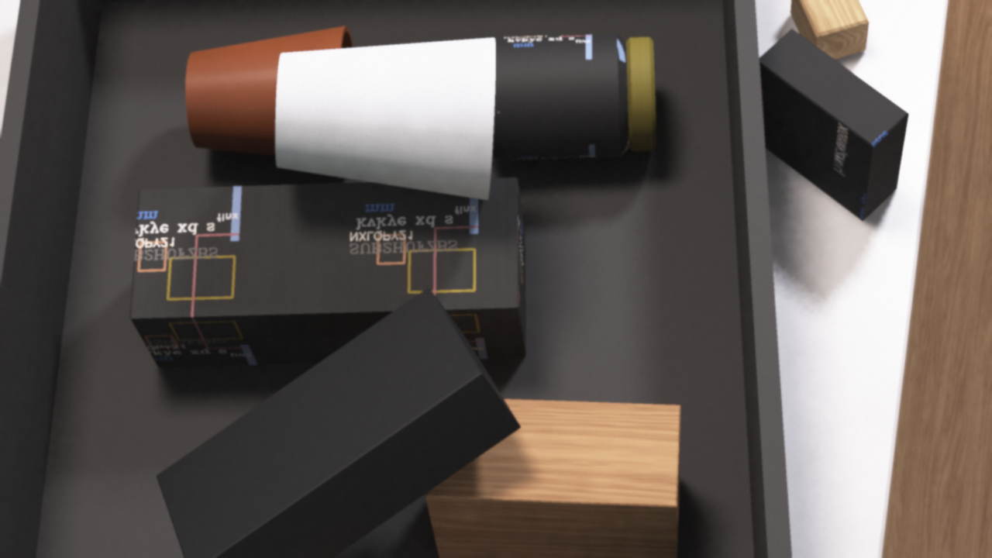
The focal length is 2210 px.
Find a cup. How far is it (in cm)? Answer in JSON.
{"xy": [391, 115], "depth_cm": 111.1}
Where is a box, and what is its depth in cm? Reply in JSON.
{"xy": [341, 444], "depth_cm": 104.3}
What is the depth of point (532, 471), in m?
1.08
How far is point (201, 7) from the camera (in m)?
1.34
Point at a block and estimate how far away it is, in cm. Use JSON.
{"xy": [567, 486], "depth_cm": 107.3}
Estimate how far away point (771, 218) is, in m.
1.25
